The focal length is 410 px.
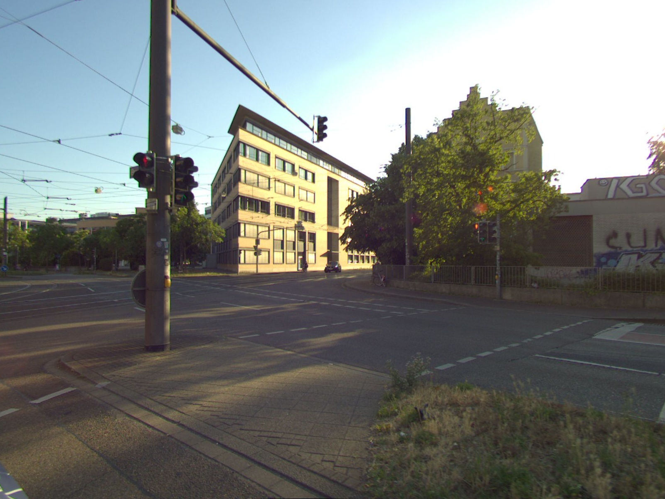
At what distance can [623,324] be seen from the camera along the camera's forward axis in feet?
38.4

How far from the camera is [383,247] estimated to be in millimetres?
27718

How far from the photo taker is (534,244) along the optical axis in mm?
25717

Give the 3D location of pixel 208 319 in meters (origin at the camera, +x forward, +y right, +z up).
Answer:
(11.64, -3.53, -1.95)

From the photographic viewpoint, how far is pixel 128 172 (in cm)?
712

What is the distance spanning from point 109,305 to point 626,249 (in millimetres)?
26572

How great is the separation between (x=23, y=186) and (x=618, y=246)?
105 ft

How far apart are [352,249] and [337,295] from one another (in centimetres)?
859

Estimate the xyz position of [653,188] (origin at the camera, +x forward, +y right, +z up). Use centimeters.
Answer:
(2496, 1845, 341)

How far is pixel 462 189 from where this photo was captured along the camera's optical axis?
20.2m

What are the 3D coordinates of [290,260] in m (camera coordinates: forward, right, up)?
(66.46, -6.76, -1.75)

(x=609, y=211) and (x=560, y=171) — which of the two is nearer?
(x=560, y=171)

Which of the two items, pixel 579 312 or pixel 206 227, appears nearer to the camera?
pixel 579 312

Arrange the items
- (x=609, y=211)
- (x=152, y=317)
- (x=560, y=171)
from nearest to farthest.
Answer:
(x=152, y=317) → (x=560, y=171) → (x=609, y=211)

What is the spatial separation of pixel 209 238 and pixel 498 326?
42.1 metres

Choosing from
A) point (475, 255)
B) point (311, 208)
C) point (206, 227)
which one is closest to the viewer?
point (475, 255)

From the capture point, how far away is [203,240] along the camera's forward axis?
4723 cm

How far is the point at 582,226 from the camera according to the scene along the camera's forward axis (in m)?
25.2

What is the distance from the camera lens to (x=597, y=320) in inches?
493

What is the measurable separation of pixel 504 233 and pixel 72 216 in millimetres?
31147

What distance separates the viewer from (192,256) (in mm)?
63026

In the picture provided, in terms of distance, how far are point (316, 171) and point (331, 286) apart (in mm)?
47779

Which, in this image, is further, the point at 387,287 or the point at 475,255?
the point at 387,287
